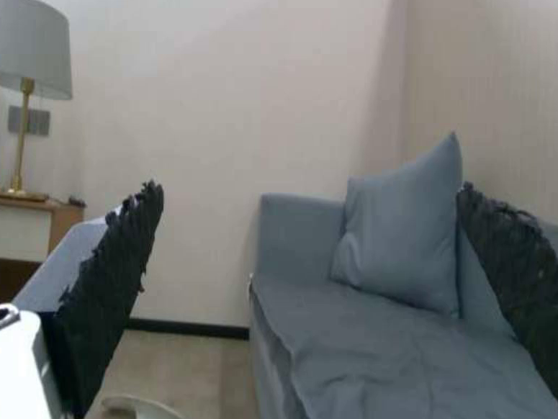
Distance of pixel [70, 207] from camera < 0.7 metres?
No
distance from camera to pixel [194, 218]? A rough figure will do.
1.8 metres
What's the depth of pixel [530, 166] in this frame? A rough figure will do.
1.1 metres
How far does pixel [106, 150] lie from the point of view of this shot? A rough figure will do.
1.7 metres
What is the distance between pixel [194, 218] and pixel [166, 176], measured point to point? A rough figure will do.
0.2 metres
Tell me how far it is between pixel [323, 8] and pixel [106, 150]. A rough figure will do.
1.3 metres
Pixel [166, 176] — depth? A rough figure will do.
1.8 metres
